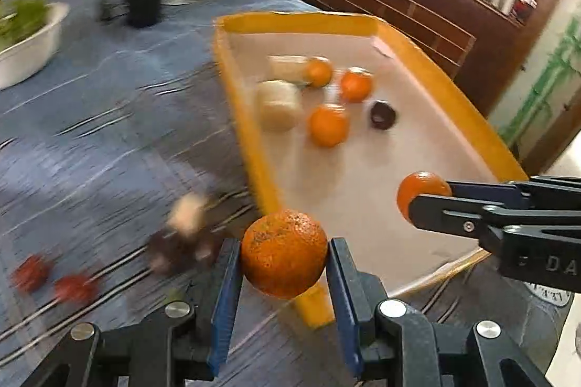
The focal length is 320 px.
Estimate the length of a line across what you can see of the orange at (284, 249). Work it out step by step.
Real size ≈ 3.3 cm
Endpoints: (270, 296), (296, 210)
Size in pixels = sqrt((296 - 270)^2 + (296 - 210)^2) = 90 px
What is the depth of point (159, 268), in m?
0.177
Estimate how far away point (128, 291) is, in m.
0.174
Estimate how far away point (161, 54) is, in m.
0.331
